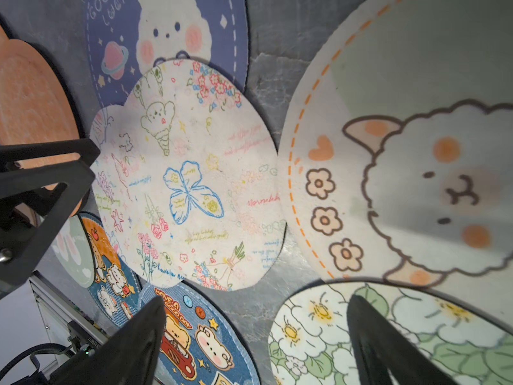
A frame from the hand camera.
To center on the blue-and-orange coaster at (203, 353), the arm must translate left.
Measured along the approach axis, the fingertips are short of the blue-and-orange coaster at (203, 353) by 0.07 metres.
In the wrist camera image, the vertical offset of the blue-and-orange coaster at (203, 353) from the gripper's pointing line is 0.17 metres down.
